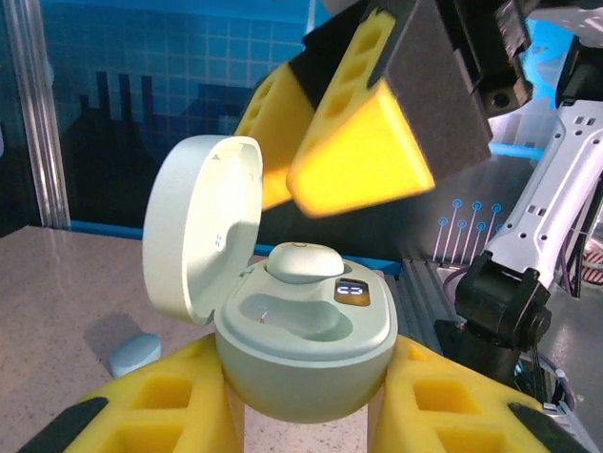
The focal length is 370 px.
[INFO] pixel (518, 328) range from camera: 14.5 inches
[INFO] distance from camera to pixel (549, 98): 24.3 inches
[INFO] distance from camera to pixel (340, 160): 3.9 inches
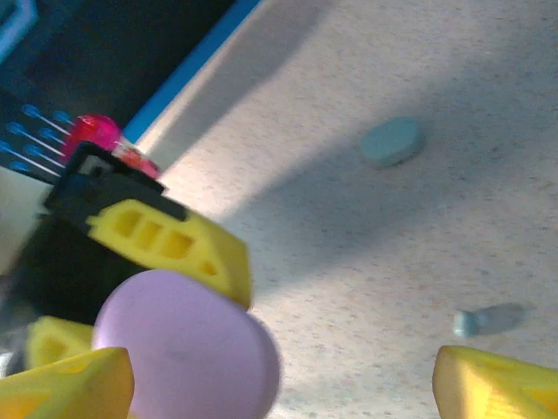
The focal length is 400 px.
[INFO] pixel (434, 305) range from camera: 13.1 inches
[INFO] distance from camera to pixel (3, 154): 24.2 inches
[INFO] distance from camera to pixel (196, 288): 4.8 inches
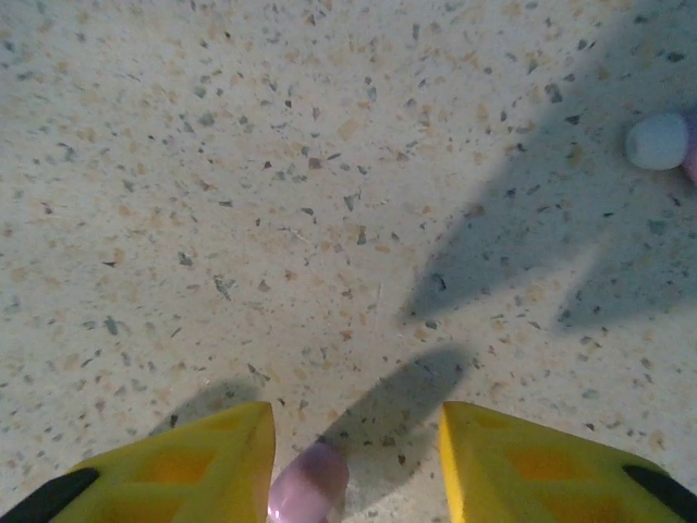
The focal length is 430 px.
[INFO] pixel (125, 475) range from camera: 2.5 inches
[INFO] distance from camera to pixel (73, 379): 4.4 inches
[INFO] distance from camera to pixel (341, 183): 4.1 inches
